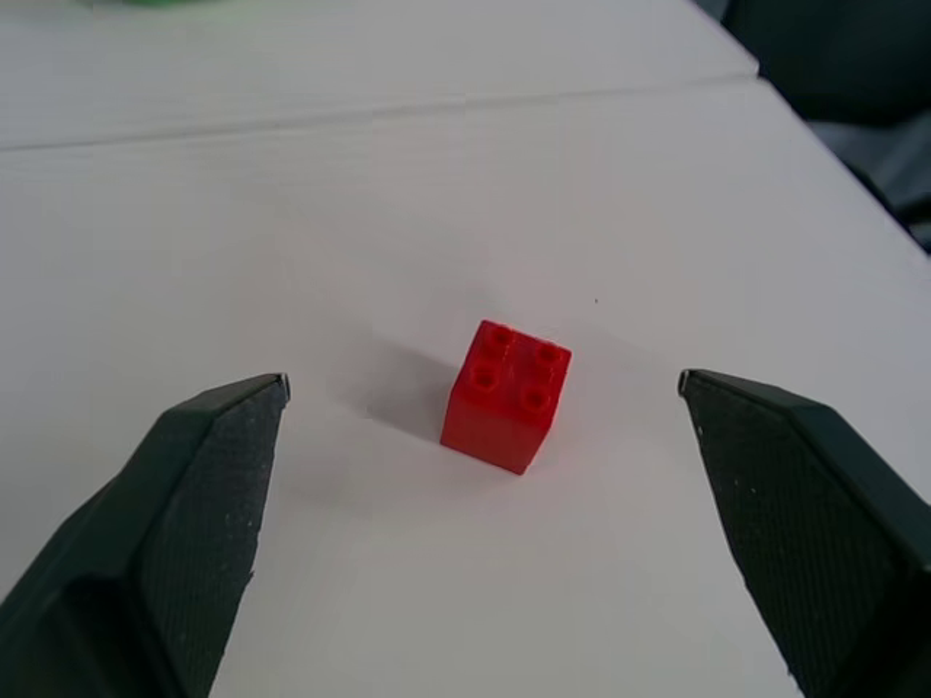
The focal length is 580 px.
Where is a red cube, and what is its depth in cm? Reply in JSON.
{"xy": [512, 377], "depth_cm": 16.8}
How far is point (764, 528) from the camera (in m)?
0.078
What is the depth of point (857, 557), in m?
0.061
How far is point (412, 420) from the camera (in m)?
0.193
